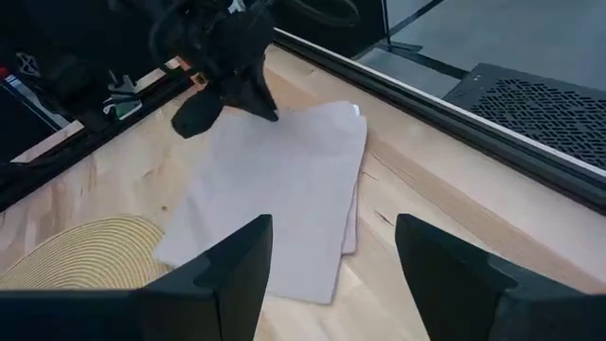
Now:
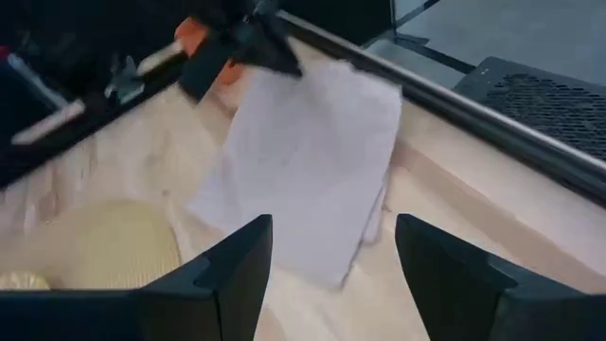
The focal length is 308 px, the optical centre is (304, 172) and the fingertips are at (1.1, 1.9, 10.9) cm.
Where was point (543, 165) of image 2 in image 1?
[533, 170]
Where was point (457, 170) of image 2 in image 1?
[447, 175]
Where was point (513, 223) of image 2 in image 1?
[505, 226]
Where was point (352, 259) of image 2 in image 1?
[341, 270]
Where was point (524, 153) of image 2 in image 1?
[512, 158]
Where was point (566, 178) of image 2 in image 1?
[556, 182]
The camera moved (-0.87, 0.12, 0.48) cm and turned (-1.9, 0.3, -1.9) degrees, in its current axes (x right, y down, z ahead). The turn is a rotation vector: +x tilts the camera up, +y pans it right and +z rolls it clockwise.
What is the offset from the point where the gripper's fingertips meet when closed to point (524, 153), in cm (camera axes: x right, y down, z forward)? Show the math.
In image 1: (512, 158)
Lens distortion: small
With the camera's turn undone = (512, 158) rotated by (1.9, -0.3, 1.9) degrees = (511, 155)
Parallax in x = 511 − 524 = -13 px
Pixels from centre = 511 − 304 = 207 px
Depth = (focal length × move right − pixels from centre × move ahead) ÷ parallax = (308 × (-0.87) − 207 × 0.48) ÷ (-13) = (-267.96 − 99.36) ÷ (-13) = -367.32 ÷ (-13) = 28.3 cm
Right of the camera ≈ 20.5 cm
Down from the camera ≈ -1.7 cm
From the fingertips = (right, down, depth) − fingertips = (20.5, -1.7, 28.3) − (1.1, 1.9, 10.9) = (19.4, -3.6, 17.4) cm
Between the fingers? no
